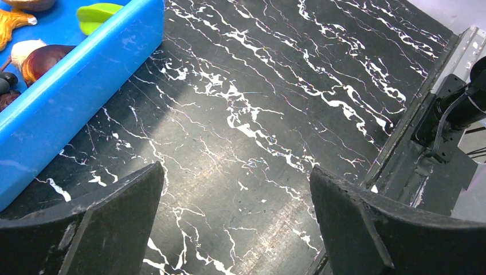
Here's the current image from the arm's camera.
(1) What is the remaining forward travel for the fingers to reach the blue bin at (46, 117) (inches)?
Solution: 3.5 inches
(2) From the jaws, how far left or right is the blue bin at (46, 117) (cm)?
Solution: left: 18.8 centimetres
